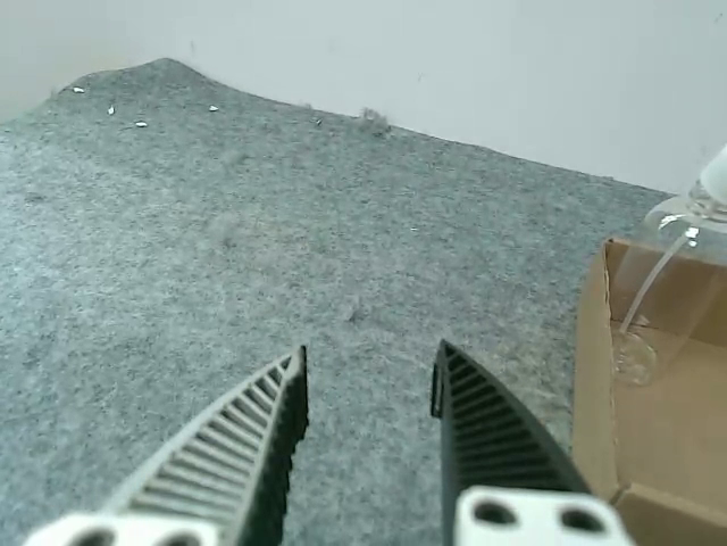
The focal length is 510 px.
camera distance: the spot at (667, 523) less than the spot at (624, 55)? Answer yes or no.
Yes.
Judging from the image, how far is the spot at (624, 55) from the spot at (667, 523), in cm? Roughly is fine. Answer in a sentence.
In the real scene, the spot at (624, 55) and the spot at (667, 523) are separated by 38 cm, point to point.
The spot at (718, 23) is how far from the spot at (111, 357), in cm? Roughly is fine. Answer in a sentence.
The vector from the spot at (111, 357) to the spot at (718, 23) has a length of 48 cm.
Is the spot at (718, 23) in front of the spot at (111, 357), as seen from the camera? Answer yes or no.
No.
Need the closer of the spot at (250, 451) and the spot at (386, 229) to the camera. Answer in a sentence.
Looking at the spot at (250, 451) and the spot at (386, 229), what sits nearer the lens is the spot at (250, 451).
Camera-to-spot at (420, 372) range, in cm? Roughly is fine. Answer in a sentence.
Relative to the camera, the spot at (420, 372) sits at a depth of 29 cm.
